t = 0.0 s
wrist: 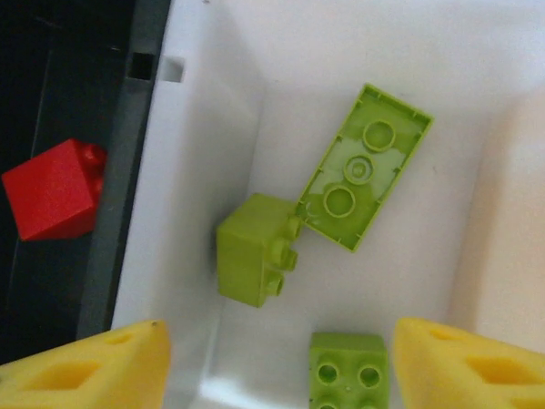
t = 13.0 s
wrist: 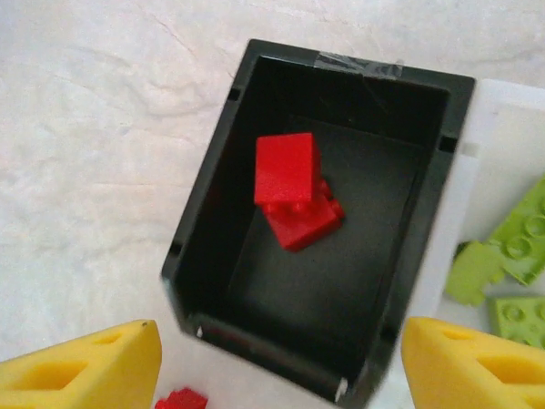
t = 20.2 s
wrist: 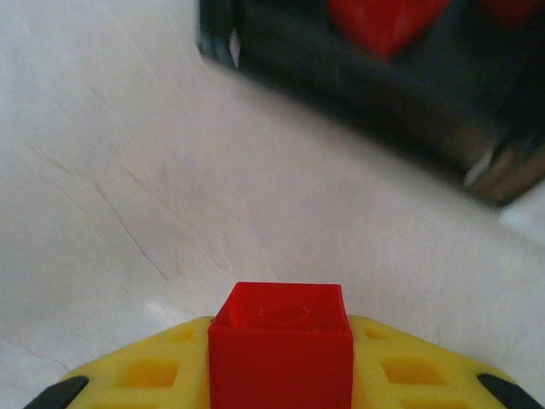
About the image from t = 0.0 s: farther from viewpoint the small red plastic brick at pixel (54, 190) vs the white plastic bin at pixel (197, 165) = small red plastic brick
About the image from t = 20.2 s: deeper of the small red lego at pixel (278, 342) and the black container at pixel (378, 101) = black container
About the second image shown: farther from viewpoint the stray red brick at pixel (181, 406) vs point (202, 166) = stray red brick at pixel (181, 406)
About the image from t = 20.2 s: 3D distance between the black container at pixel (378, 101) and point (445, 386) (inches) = 3.2
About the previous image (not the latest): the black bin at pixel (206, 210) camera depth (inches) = 7.8
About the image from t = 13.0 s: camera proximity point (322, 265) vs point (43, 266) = point (322, 265)
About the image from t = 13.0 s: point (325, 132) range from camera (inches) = 10.2
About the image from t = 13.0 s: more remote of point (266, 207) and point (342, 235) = point (342, 235)
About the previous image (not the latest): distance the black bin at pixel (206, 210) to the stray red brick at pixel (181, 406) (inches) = 5.3
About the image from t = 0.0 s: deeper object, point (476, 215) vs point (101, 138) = point (101, 138)
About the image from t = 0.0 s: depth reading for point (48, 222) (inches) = 6.0
